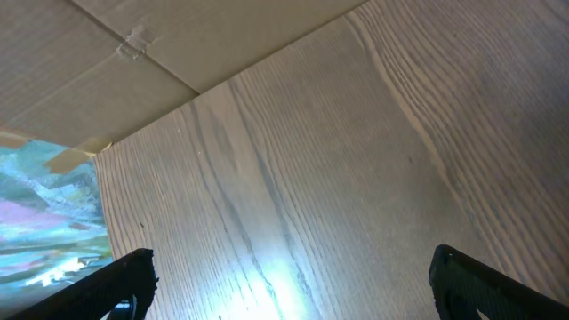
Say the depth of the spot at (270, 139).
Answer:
The camera is 387 mm from the spot at (270, 139).
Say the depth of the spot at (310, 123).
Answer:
The camera is 378 mm from the spot at (310, 123).
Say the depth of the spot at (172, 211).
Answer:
The camera is 401 mm from the spot at (172, 211).
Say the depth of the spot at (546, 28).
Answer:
The camera is 331 mm from the spot at (546, 28).
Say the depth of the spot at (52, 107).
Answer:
The camera is 344 mm from the spot at (52, 107).
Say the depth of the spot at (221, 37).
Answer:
The camera is 358 mm from the spot at (221, 37).
